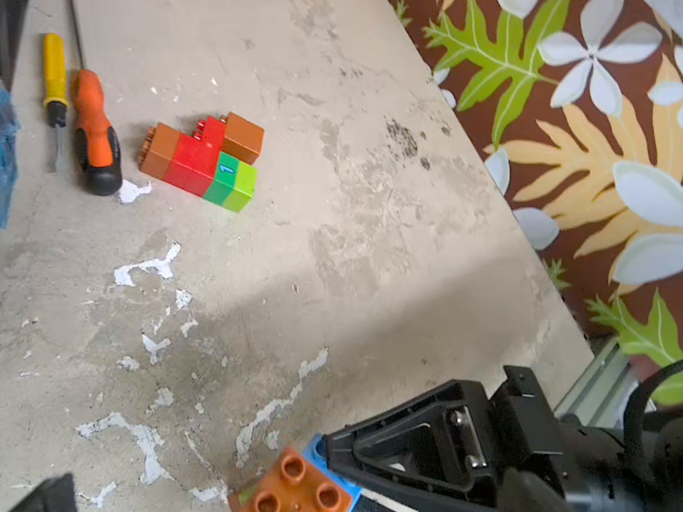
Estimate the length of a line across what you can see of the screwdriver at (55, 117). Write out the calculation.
Actual size ≈ 11.1 cm
Opposite edges: (54, 33), (57, 164)
Size in the image = √((57 - 54)² + (164 - 33)²) = 131 px
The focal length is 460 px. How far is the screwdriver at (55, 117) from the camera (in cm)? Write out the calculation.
Depth = focal length · actual size / size in the image = 460 · 11.1 / 131 = 39.0 cm
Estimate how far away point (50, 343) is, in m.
0.316
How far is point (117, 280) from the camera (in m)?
0.357
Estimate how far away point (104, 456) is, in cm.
30.6
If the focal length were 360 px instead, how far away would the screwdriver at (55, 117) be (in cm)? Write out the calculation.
Depth = focal length · actual size / size in the image = 360 · 11.1 / 131 = 30.5 cm
